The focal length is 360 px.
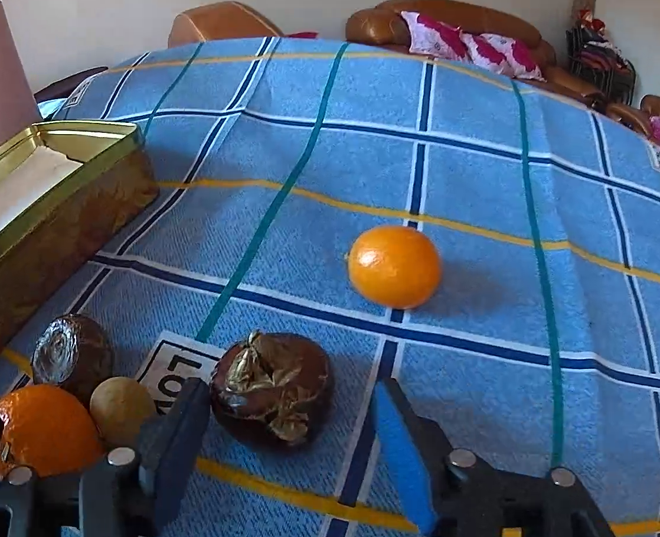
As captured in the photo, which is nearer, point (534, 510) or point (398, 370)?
point (534, 510)

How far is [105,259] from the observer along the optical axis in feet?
0.600

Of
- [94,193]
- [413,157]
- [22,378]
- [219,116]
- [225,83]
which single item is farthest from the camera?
[225,83]

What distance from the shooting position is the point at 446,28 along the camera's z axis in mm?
1906

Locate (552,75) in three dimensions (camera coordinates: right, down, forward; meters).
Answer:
(1.916, -1.632, 2.320)

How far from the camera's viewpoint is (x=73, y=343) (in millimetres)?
112

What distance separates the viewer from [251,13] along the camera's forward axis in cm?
107.3

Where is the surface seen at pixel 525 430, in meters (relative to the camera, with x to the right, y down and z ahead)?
(0.079, 0.061, 0.118)

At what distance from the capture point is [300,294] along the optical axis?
165 millimetres

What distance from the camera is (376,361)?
14.2 centimetres

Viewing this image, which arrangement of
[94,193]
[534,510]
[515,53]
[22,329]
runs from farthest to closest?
[515,53]
[94,193]
[22,329]
[534,510]

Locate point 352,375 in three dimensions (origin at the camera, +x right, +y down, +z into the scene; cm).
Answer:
(0.9, 4.1, 13.7)

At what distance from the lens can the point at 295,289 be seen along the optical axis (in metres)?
0.167

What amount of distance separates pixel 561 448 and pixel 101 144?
336mm

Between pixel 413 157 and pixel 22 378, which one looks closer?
pixel 22 378

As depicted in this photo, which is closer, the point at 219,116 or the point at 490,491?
the point at 490,491

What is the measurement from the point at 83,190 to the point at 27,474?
163mm

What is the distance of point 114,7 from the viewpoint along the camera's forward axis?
4.979 feet

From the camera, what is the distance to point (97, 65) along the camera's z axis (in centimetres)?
173.0

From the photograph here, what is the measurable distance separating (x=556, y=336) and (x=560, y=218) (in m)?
0.095

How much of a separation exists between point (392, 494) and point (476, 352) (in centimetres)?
7.0

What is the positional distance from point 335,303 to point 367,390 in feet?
0.146

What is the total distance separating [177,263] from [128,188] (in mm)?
70
